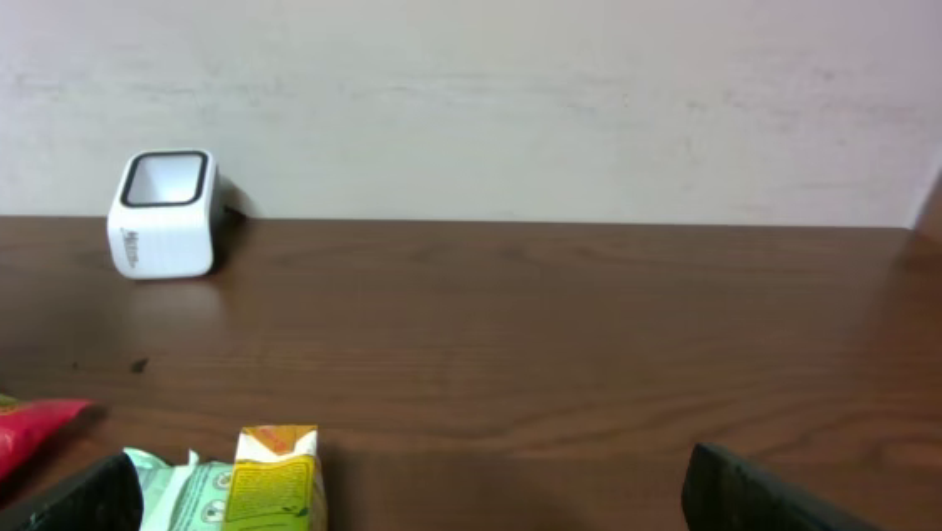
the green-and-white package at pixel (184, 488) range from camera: 25.7 centimetres
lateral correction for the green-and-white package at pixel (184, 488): left by 10.4 centimetres
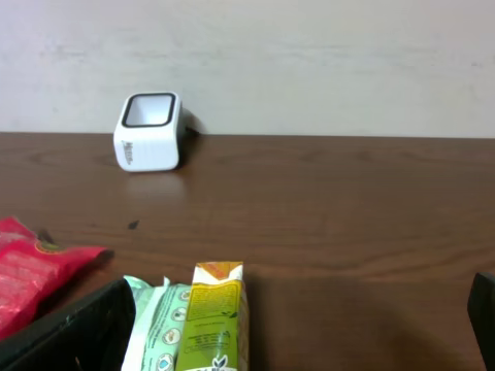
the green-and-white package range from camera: 25.5 centimetres
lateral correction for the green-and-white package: left by 10.3 centimetres
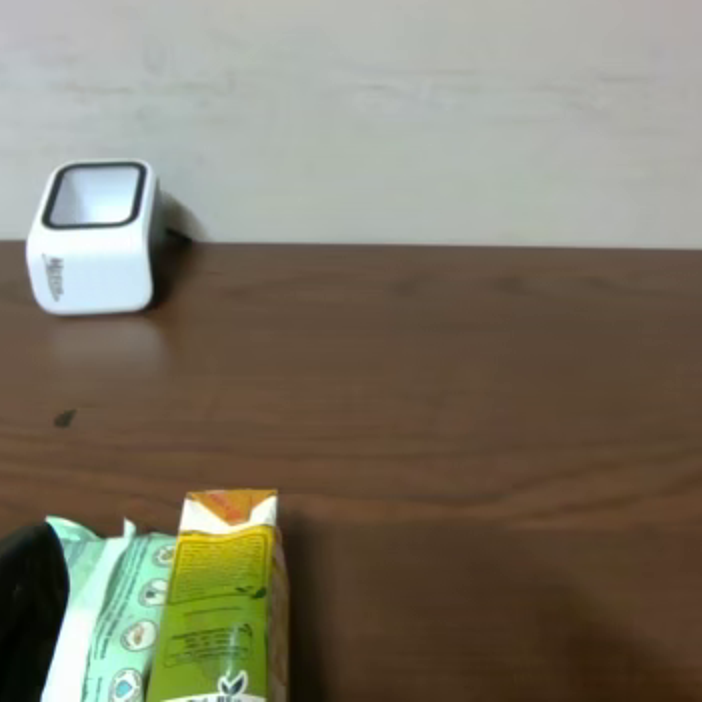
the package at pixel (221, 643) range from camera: 19.9 centimetres
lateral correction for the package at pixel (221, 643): left by 4.9 centimetres
